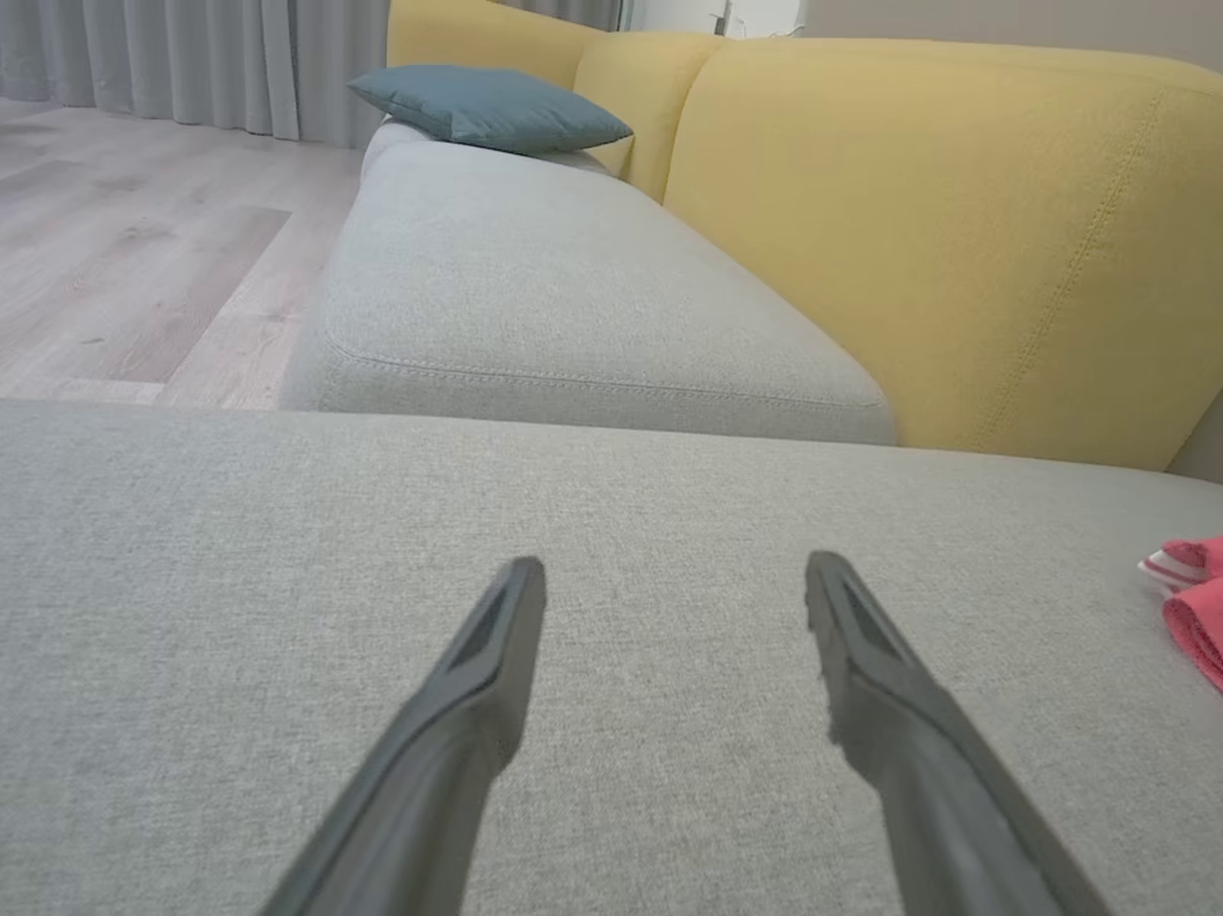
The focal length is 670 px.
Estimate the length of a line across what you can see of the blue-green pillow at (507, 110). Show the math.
True size ≈ 65.8 cm
Opposite edges: (349, 83), (631, 132)
Size in the image = √((631 - 349)² + (132 - 83)²) = 286 px
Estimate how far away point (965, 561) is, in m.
0.320
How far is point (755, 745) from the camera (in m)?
0.202
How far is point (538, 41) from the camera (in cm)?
229.7
